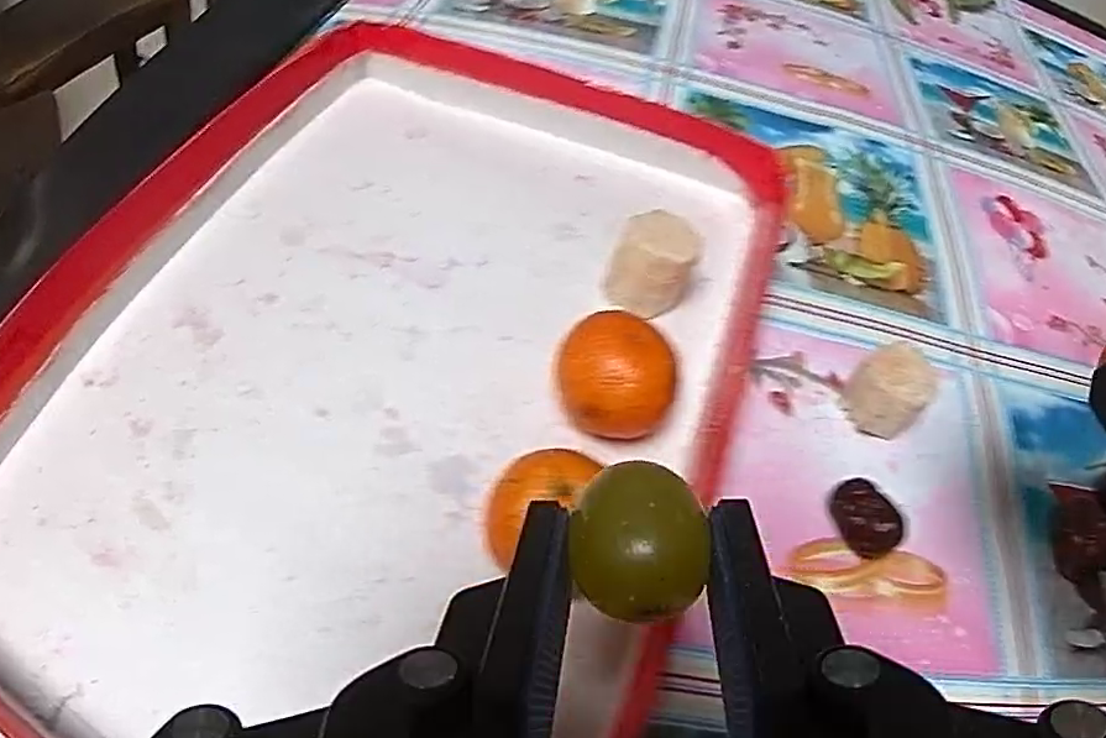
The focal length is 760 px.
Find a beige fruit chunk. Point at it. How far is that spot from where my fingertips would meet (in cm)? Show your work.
Where the fingertips would meet: at (634, 525), depth ≈ 13.1 cm
Beige fruit chunk: at (656, 256), depth ≈ 24.3 cm
Forward = object depth - fingertip depth = 24.3 - 13.1 = 11.2 cm
Right of the fingertips ≈ 0.7 cm
Down from the fingertips ≈ -5.7 cm
Total distance = √(forward² + right² + down²) = √(11.2² + 0.7² + (-5.7)²) = 12.6 cm
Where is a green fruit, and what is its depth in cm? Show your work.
Location: (635, 523)
Opposite edges: (638, 461), (638, 621)
Apparent size = 621 - 461 = 160 px
True size ≈ 2.5 cm
Depth = focal length · true size / apparent size = 760 · 2.5 / 160 = 11.9 cm
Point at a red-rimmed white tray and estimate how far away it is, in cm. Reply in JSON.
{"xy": [216, 462], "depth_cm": 19.1}
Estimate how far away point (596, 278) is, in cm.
26.8
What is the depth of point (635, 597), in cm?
10.9
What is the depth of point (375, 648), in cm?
16.9
